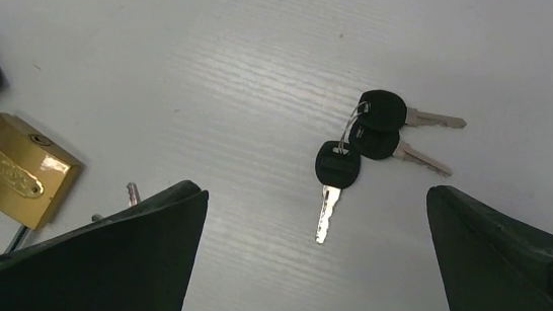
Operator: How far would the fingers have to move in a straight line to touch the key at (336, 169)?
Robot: 89 millimetres
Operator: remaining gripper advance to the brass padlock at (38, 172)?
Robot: 63 millimetres
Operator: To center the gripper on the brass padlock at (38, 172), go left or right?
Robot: left
